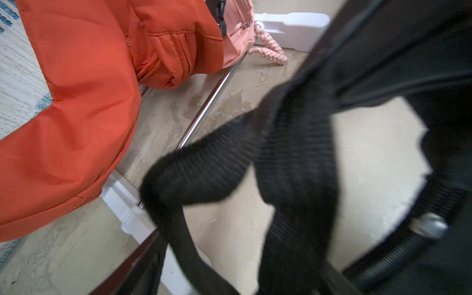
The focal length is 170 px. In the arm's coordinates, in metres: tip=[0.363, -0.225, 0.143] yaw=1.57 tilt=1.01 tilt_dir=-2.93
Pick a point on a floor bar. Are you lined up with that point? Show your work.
Floor bar: pixel (208, 103)
Where the gripper would land if it went straight down: (261, 238)
Gap right in the image ≈ -0.075 m
Gap up in the image ≈ 0.210 m
Image right, in the arm's axes = (cos(yaw), sin(yaw)) = (cos(1.57), sin(1.57)) = (0.001, 1.000)
Image up, in the arm's axes = (-sin(yaw), cos(yaw)) = (-1.000, 0.001)
Move = gap right * image right + gap up * image up = -0.075 * (0.001, 1.000) + 0.210 * (-1.000, 0.001) = (-0.210, -0.075) m
Target = tip + move = (0.363, -0.225) + (-0.210, -0.075) = (0.153, -0.300) m
Distance to move = sqrt((-0.210)^2 + (-0.075)^2) = 0.223 m
Lined up (within 0.02 m)? 0.223 >= 0.02, so no
